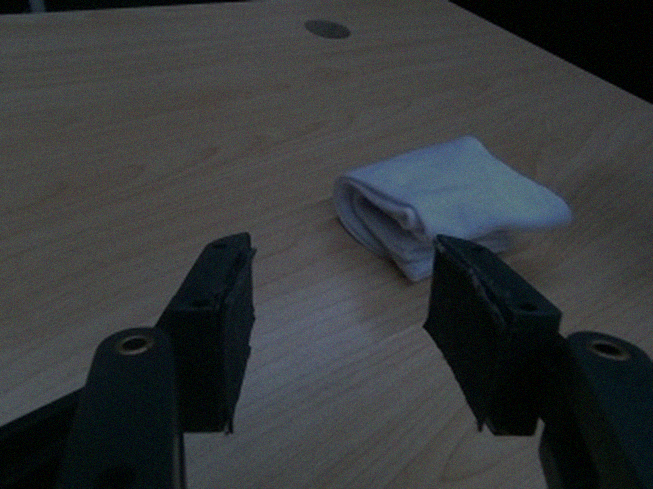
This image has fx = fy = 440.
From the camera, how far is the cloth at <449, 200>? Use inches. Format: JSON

{"value_in": 8.5}

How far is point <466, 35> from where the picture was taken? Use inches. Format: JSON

{"value_in": 21.1}

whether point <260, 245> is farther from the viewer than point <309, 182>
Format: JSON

{"value": false}

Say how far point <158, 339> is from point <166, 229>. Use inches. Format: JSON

{"value_in": 7.0}

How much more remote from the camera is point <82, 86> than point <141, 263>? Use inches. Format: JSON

{"value_in": 3.7}

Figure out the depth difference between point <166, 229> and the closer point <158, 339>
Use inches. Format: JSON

{"value_in": 6.5}

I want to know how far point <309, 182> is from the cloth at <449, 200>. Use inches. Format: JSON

{"value_in": 3.8}

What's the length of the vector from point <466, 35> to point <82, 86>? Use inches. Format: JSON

{"value_in": 17.1}

